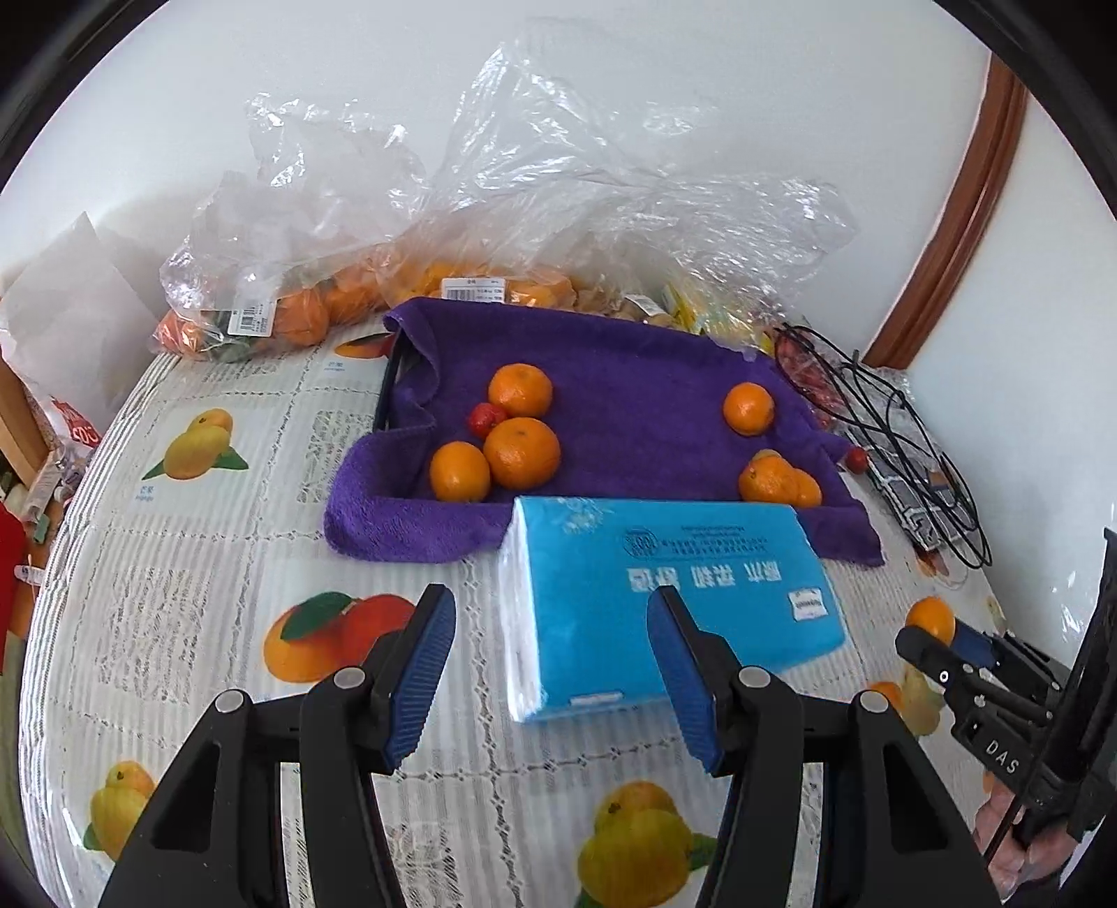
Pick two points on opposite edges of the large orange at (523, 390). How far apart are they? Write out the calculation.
Physical size ≈ 4.1 cm
Opposite edges: (488, 389), (552, 391)
Apparent size = √((552 - 488)² + (391 - 389)²) = 64 px
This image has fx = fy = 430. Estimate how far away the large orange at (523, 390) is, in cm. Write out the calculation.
Depth = focal length × physical size / apparent size = 430 × 4.1 / 64 = 27.5 cm
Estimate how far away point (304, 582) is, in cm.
18.4
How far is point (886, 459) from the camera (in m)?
0.348
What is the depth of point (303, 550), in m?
0.195
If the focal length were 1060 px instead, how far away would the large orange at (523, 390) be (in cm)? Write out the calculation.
Depth = focal length × physical size / apparent size = 1060 × 4.1 / 64 = 67.9 cm
